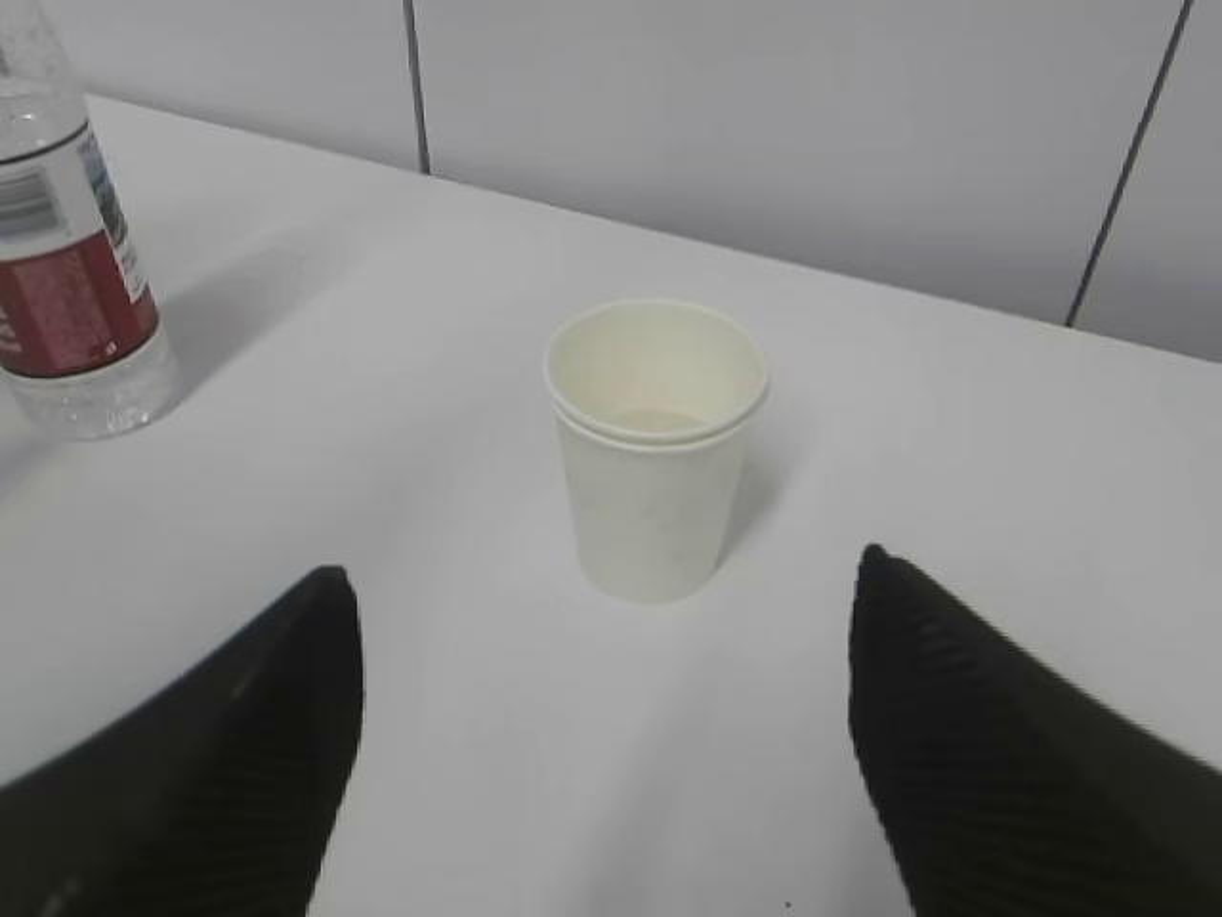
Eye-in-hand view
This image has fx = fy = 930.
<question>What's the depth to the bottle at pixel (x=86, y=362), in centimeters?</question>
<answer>38.9cm</answer>
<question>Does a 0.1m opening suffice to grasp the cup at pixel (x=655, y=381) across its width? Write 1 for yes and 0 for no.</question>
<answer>1</answer>
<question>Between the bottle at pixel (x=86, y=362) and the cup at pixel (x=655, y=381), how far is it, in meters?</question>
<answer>0.238m</answer>
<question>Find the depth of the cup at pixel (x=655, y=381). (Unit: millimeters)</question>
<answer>337mm</answer>
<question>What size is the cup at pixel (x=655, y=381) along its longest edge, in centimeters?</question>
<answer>10.4cm</answer>
